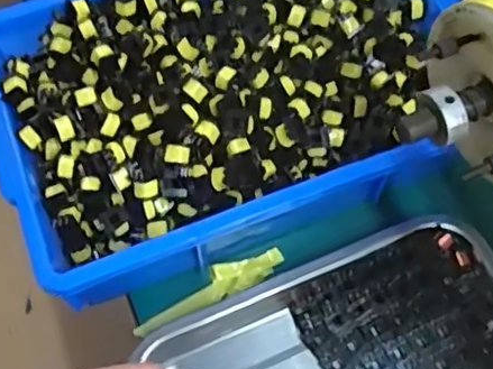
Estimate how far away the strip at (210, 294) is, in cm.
52.2
